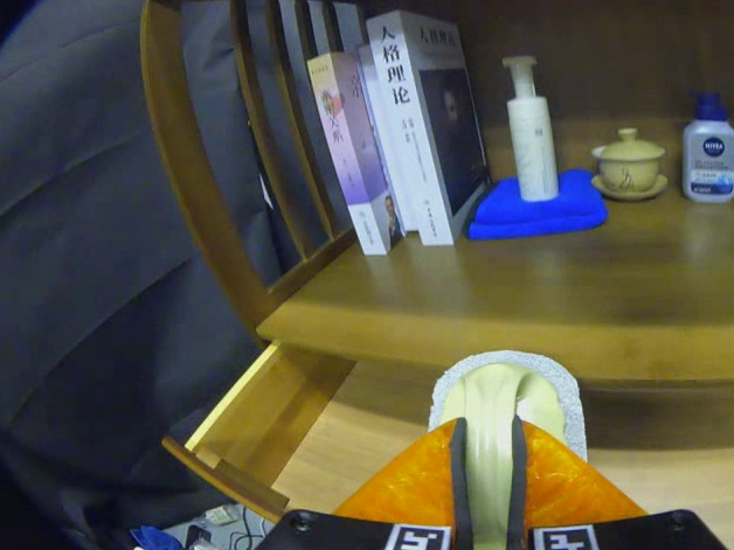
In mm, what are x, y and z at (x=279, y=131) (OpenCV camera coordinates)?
(-106, -173, 386)

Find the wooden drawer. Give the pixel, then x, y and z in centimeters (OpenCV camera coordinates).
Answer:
(269,413), at (-9.6, 13.7, 31.6)

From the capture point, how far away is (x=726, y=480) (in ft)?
0.447

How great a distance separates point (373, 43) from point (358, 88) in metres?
0.058

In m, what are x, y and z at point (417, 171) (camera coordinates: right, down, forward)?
(0.043, -0.110, 0.341)

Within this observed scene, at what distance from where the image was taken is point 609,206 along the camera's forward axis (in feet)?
1.097

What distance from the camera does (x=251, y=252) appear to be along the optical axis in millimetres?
900

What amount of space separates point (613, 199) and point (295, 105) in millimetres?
364

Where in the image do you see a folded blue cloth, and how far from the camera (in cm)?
(539, 208), 32.3 cm

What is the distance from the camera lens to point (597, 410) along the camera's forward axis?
0.245m

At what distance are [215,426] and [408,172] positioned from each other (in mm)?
305

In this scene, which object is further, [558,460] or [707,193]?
[707,193]

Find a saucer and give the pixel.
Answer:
[646, 194]

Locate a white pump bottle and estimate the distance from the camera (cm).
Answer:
(532,134), 33.3 cm

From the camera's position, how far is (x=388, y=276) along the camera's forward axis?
34.9cm

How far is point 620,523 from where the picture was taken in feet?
0.166

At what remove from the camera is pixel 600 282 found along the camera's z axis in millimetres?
233

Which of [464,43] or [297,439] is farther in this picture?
[464,43]

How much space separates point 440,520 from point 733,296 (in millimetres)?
241

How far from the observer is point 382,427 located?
12.84 inches

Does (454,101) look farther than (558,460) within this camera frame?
Yes

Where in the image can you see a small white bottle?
(711, 151)
